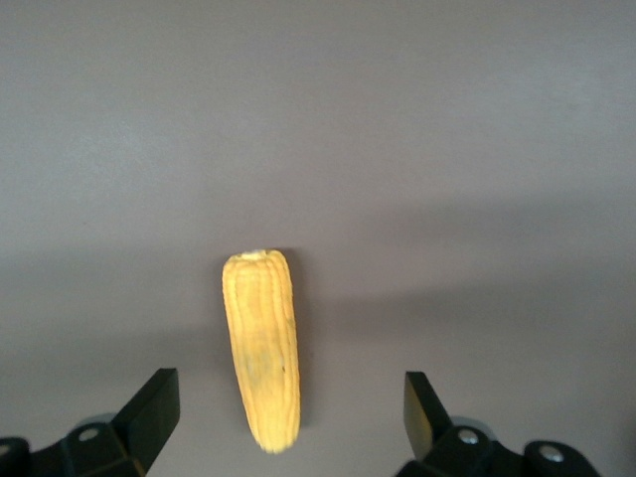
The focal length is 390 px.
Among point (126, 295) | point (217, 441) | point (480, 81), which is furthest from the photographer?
point (217, 441)

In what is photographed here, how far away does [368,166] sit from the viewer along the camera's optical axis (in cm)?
29.0

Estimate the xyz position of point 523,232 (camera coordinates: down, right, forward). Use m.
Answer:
(-0.006, 0.157, 0.297)

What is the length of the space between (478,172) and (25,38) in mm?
349

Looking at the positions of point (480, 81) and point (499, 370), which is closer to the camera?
point (480, 81)

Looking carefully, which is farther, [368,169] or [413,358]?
[413,358]

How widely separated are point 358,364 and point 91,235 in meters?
0.24

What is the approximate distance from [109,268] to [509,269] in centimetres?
31.9

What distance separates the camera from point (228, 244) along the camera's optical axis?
30.3cm

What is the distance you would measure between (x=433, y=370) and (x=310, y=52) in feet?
0.88

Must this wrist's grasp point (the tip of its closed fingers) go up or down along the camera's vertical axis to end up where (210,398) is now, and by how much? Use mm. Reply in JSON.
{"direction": "down", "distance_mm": 76}

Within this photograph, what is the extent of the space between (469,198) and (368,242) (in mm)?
84

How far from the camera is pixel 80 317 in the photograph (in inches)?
12.43

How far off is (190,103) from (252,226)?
0.10m

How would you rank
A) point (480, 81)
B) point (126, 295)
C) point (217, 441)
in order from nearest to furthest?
point (480, 81)
point (126, 295)
point (217, 441)

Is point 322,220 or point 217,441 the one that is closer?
point 322,220

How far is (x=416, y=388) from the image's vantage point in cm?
13.2

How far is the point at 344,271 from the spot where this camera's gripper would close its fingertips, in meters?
0.15

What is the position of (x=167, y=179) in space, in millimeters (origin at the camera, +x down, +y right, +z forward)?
(-47, -118, 295)

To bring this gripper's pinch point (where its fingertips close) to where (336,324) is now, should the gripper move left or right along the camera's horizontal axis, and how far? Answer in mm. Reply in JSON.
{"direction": "right", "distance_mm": 24}

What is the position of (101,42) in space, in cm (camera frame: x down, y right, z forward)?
(-14.5, -16.0, 27.9)

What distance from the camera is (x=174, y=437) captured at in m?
0.33

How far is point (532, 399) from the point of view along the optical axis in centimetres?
32.0

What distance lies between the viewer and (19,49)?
0.28 meters

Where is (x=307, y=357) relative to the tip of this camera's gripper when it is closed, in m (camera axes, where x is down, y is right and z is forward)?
(0.037, 0.000, 0.154)

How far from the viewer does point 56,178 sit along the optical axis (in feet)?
0.97

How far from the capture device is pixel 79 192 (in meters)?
0.30
